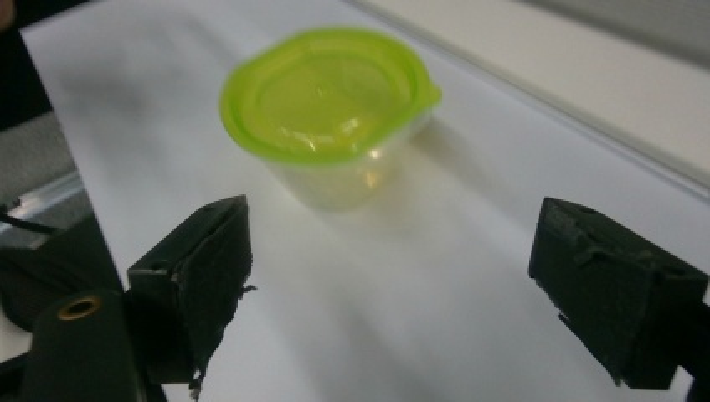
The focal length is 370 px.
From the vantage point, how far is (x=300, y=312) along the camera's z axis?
0.180 metres

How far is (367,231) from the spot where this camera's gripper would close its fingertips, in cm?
9.1

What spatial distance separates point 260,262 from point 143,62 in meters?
0.249

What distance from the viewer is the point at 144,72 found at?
0.319m

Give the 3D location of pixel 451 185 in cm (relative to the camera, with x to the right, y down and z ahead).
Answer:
(5.7, -0.9, 21.4)

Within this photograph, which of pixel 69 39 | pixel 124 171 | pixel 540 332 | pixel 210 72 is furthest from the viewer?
pixel 69 39

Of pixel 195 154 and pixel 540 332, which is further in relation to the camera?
pixel 195 154

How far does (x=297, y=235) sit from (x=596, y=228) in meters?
0.159

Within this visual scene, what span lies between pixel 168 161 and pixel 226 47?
0.445 feet

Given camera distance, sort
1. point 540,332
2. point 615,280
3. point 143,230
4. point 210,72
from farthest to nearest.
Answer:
point 210,72
point 143,230
point 540,332
point 615,280

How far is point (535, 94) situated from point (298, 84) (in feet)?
0.508

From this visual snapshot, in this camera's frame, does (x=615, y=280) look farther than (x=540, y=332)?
No

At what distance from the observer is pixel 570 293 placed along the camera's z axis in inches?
2.86

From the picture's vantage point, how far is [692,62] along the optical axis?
229mm

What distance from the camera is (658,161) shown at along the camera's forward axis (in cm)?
19.9

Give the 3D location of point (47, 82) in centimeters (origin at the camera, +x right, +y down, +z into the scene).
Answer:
(-27.9, -10.7, 32.8)

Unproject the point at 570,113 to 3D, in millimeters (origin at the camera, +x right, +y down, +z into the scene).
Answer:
(134, -55, 225)

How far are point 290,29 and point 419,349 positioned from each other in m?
0.295

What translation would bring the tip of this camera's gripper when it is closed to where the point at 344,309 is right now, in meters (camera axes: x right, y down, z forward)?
(-0.014, 0.047, 0.066)

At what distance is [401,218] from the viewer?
0.205 metres

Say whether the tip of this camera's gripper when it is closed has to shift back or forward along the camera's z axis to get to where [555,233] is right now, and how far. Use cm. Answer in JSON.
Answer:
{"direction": "back", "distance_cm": 3.7}

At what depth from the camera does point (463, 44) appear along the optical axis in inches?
10.64

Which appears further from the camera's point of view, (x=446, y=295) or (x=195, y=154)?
(x=195, y=154)

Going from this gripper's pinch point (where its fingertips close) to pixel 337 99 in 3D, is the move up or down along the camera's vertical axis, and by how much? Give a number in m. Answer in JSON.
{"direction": "up", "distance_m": 0.060}

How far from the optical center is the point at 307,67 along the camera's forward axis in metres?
0.204

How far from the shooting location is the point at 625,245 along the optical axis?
0.065 meters

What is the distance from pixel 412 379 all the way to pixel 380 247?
66 millimetres
